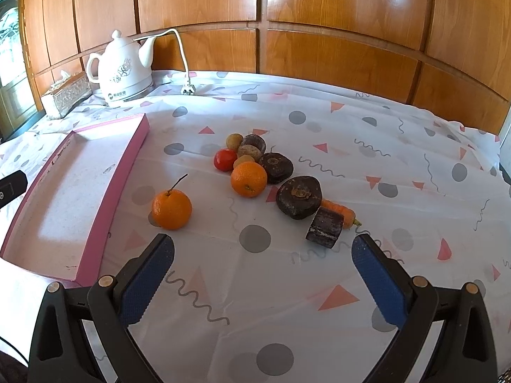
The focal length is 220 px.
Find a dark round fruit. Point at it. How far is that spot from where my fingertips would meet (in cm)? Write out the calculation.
Where the fingertips would meet: at (264, 230), depth: about 12.9 cm
Dark round fruit: at (299, 195), depth: about 21.6 cm
Ahead = object depth - fingertip depth = 21.6 - 12.9 = 8.7 cm
Right of the fingertips: about 3.6 cm
Down from the fingertips: about -1.1 cm
Straight-line distance = sqrt(ahead^2 + right^2 + down^2) = sqrt(8.7^2 + 3.6^2 + (-1.1)^2) = 9.5 cm
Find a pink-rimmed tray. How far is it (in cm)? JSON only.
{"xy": [80, 170], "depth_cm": 25.5}
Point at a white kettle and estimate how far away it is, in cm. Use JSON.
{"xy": [125, 71], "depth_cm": 40.4}
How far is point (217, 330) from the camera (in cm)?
13.0
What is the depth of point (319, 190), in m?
0.219
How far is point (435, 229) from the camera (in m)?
0.203
